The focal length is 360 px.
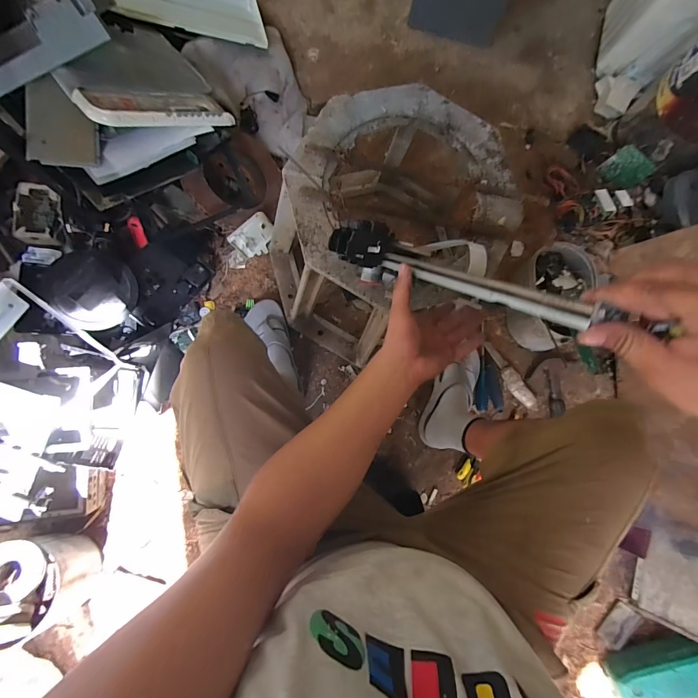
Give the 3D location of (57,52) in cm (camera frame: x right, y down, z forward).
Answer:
(-52.2, -53.0, 65.1)

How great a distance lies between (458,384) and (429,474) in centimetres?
23.3

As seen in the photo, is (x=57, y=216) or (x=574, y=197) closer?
(x=57, y=216)

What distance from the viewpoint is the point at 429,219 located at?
0.99m

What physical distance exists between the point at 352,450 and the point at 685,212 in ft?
3.90

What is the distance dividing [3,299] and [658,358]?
0.85 m

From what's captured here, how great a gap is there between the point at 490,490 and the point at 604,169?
42.77 inches

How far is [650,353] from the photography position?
0.771 ft

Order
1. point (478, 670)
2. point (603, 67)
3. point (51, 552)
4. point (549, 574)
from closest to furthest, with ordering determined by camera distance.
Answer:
point (478, 670) < point (549, 574) < point (51, 552) < point (603, 67)

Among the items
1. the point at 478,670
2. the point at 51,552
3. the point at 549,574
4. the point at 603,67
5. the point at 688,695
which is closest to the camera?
the point at 478,670

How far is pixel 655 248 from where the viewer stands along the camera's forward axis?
0.96 meters

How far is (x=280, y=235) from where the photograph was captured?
2.882 feet

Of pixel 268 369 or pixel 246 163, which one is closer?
pixel 268 369

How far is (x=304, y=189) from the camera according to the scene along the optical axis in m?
0.60

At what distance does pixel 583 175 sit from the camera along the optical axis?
1048 mm

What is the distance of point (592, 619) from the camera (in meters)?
0.86

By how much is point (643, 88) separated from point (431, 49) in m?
0.63

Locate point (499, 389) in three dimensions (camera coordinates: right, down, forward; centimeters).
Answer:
(38.5, 10.3, 92.9)

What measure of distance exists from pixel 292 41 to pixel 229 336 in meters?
1.07

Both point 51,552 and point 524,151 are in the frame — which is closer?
point 51,552

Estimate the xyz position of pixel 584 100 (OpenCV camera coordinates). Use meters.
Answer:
(0.722, -0.761, 1.114)

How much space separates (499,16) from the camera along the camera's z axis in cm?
105.1

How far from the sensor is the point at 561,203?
3.359 feet
